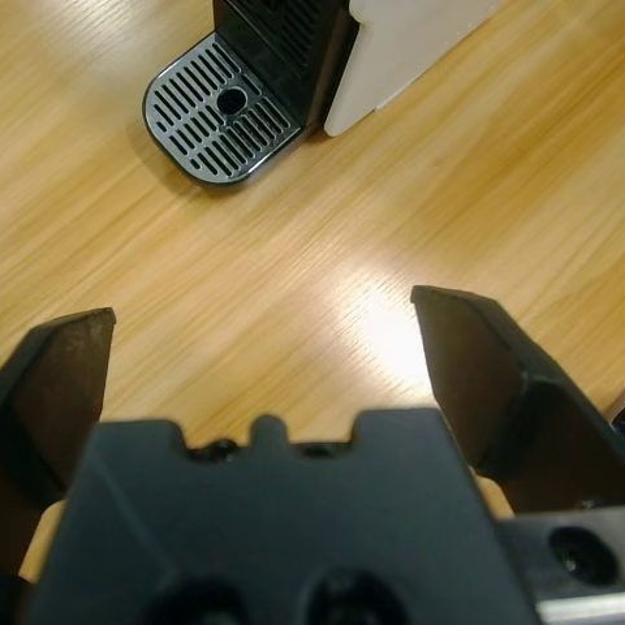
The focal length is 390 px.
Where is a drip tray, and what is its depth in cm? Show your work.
Position in the image: (212, 116)
Edges: (170, 67), (258, 168)
Span in pixels = sqrt((258 - 170)^2 + (168 - 67)^2) = 134 px
Actual span ≈ 8.5 cm
Distance from the camera = focal length * actual span / span in pixels = 390 * 8.5 / 134 = 24.7 cm
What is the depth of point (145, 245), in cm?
25.7
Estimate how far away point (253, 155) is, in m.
0.241
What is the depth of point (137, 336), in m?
0.253
